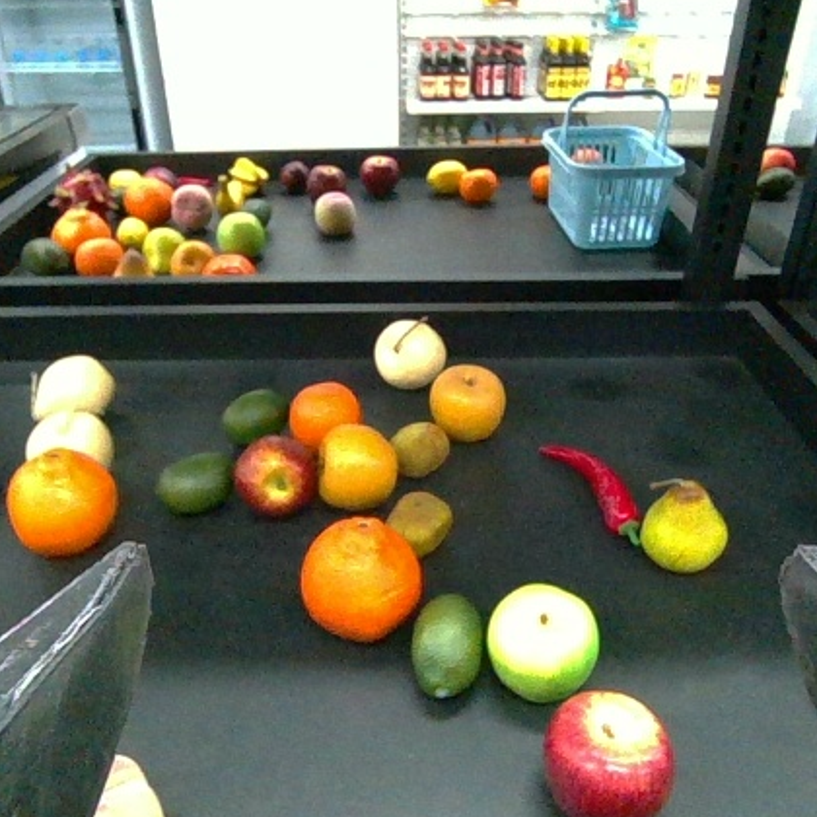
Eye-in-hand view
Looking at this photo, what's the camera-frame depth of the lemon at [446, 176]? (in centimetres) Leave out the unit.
181.2
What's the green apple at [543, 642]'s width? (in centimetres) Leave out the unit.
8.4
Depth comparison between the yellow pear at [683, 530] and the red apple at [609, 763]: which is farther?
yellow pear
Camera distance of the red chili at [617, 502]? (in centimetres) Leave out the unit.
75.0
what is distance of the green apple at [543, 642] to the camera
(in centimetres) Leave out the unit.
56.0
